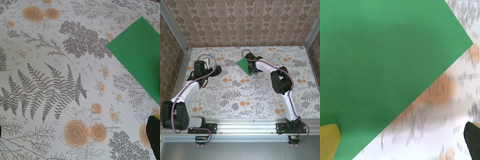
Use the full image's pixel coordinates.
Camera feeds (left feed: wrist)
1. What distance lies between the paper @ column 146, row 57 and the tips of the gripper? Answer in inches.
13.2 inches
